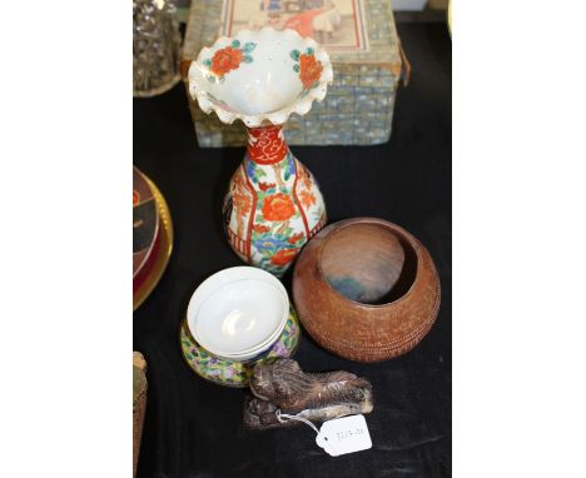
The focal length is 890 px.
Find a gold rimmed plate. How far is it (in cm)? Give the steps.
Position in the image: (160, 249)
Edge pixels: (135, 309), (158, 188)
Size in pixels = √((158 - 135)² + (309 - 188)²) = 123 px
True size ≈ 13.1 cm
Depth = focal length × true size / size in pixels = 890 × 13.1 / 123 = 94.8 cm
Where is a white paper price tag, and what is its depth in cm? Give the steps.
Position in the image: (344, 436)
Edge pixels: (316, 441), (367, 432)
Size in pixels = √((367 - 316)² + (441 - 432)²) = 52 px
True size ≈ 4.8 cm
Depth = focal length × true size / size in pixels = 890 × 4.8 / 52 = 82.2 cm
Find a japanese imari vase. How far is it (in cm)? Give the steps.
Position in the image: (267, 163)
Edge pixels: (257, 30), (279, 275)
Size in pixels = √((279 - 257)² + (275 - 30)²) = 246 px
True size ≈ 22.4 cm
Depth = focal length × true size / size in pixels = 890 × 22.4 / 246 = 81.0 cm
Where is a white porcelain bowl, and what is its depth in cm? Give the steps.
Position in the image: (238, 313)
Edge pixels: (192, 334), (286, 290)
Size in pixels = √((286 - 192)² + (334 - 290)²) = 104 px
True size ≈ 9.7 cm
Depth = focal length × true size / size in pixels = 890 × 9.7 / 104 = 83.0 cm
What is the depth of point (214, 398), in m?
0.863
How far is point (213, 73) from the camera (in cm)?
79.6
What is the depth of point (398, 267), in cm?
86.2
